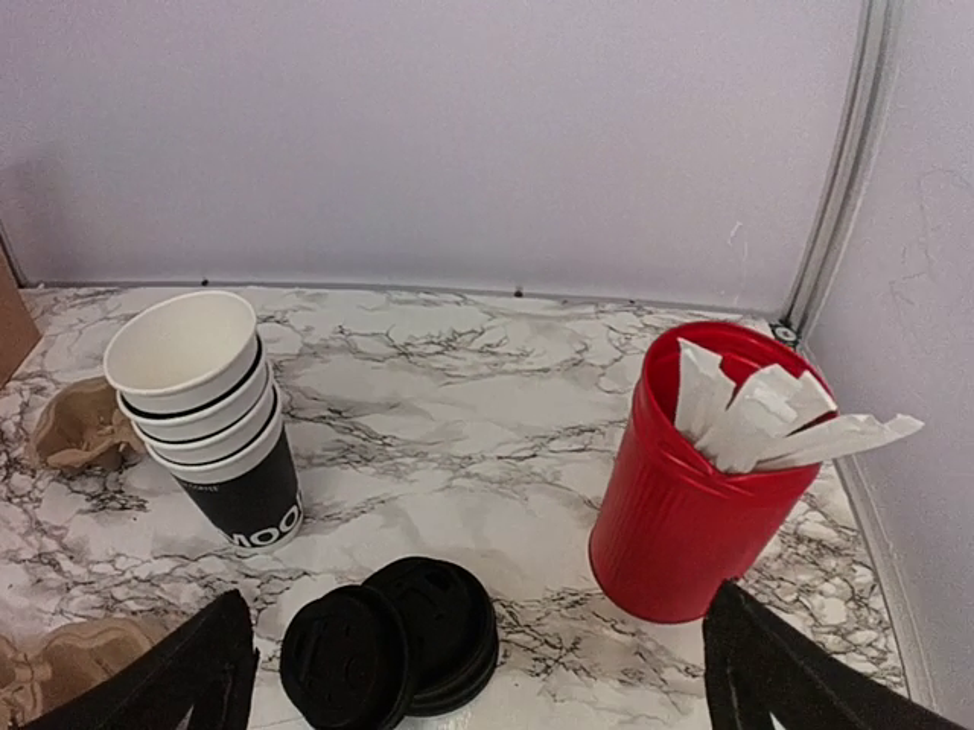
- In the photo, compared with the lid located at column 346, row 676, is the red cup located at column 681, row 528 down or up?
- Up.
- The red cup located at column 681, row 528 doesn't move. Which way, right or left, does the lid located at column 346, row 676 need to travel in the image to reach it?
- Right.
- Is 71 mm of forward travel too little to carry the fingertips to the point where they line up with the red cup located at column 681, row 528?
- Yep.
